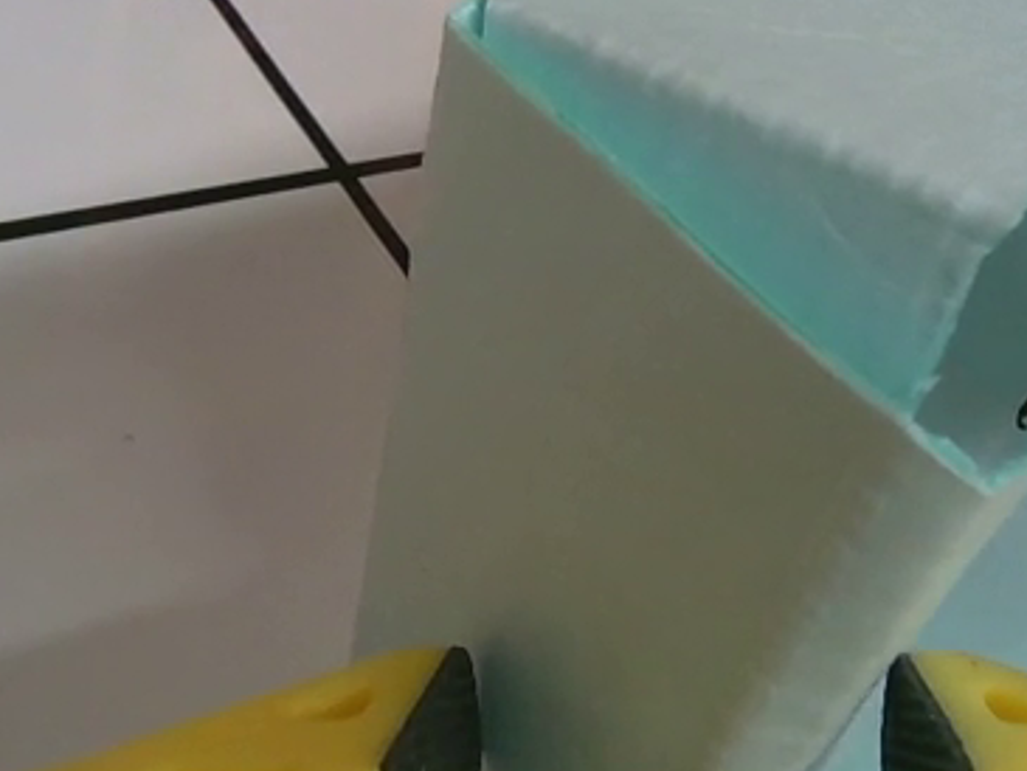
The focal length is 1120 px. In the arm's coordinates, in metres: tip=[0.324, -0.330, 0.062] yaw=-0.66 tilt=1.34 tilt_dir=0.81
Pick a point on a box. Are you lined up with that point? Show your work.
Box: at (699, 457)
Spot straight below the gripper: (681, 701)
Offset right in the picture: about -0.013 m
Offset up in the picture: about -0.003 m
Picture right, in the arm's axes = (cos(yaw), sin(yaw)) = (cos(-0.66), sin(-0.66)) = (0.790, -0.613)
Picture up, in the arm's axes = (-sin(yaw), cos(yaw)) = (0.613, 0.790)
Move = offset right * picture right + offset up * picture up = -0.013 * (0.790, -0.613) + (-0.003) * (0.613, 0.790) = (-0.012, 0.006) m
New position = tip + move = (0.324, -0.330) + (-0.012, 0.006) = (0.312, -0.324) m
Length of the move = sqrt((-0.012)^2 + 0.006^2) = 0.013 m
Lined up (within 0.02 m)? 0.013 < 0.02, so yes
